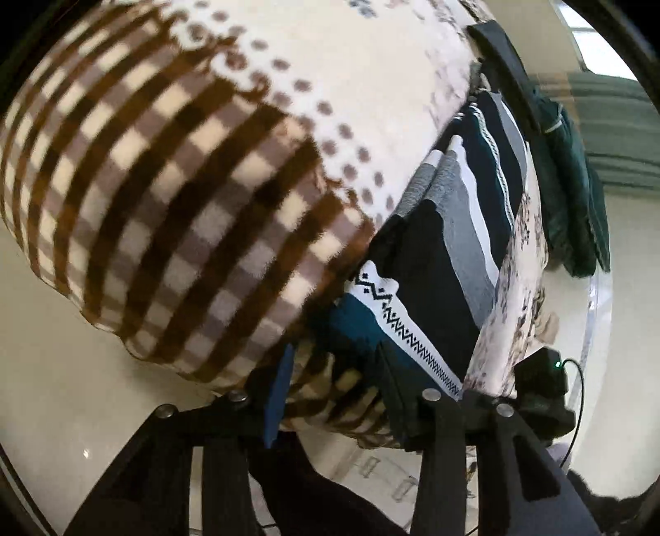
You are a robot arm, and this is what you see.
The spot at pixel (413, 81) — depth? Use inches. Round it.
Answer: roughly 7 inches
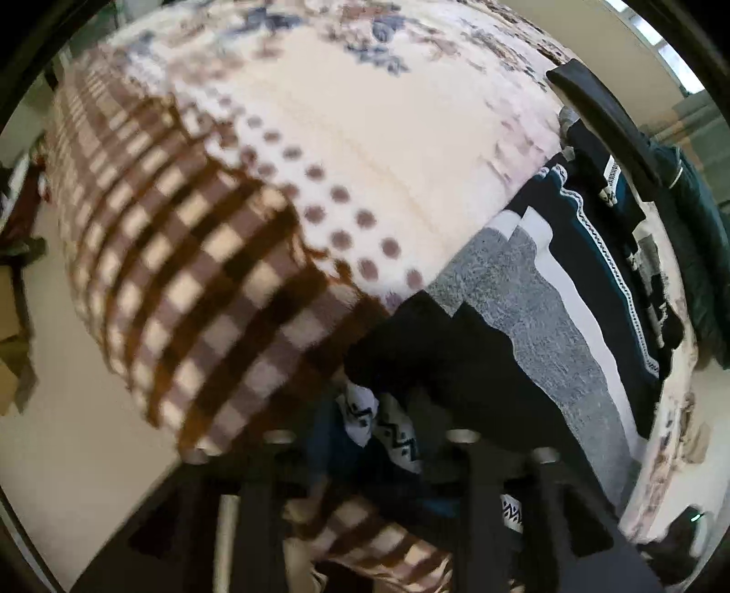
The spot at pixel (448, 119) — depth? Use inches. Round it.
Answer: roughly 8 inches
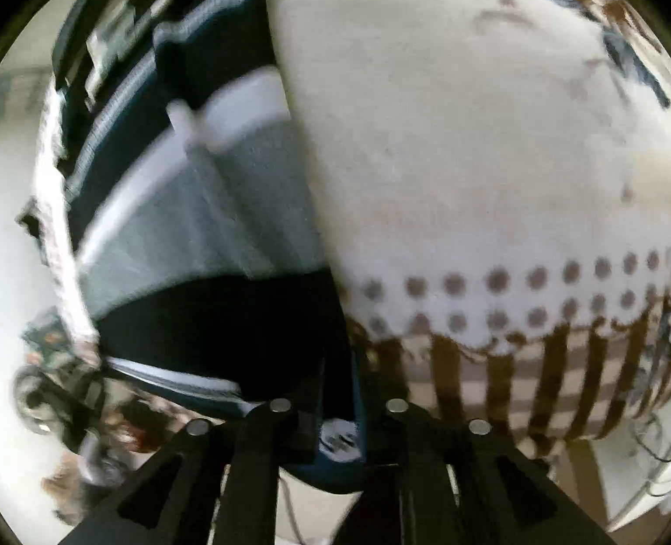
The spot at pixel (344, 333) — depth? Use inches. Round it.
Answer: roughly 4 inches
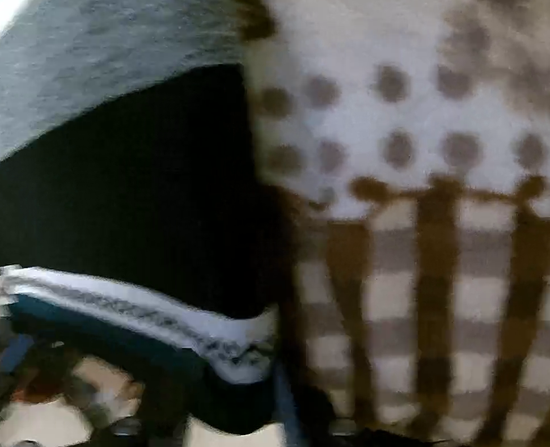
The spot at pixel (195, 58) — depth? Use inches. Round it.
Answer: roughly 3 inches
